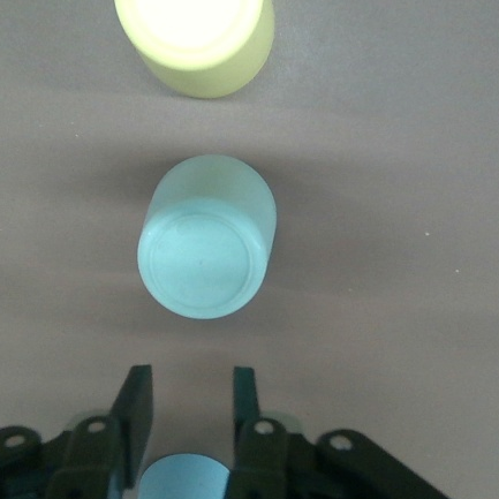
[INFO] claw alignment to the pale mint green plastic cup at (204, 248): 0.3cm right, 4.9cm up
[INFO] finger alignment to the yellow cup at (196, 16): 0.1cm right, 13.9cm up
[INFO] the pale mint green plastic cup at (204, 248) range from camera: 19.1cm
[INFO] tool tip to the yellow cup at (196, 16) along axis: 1.8cm
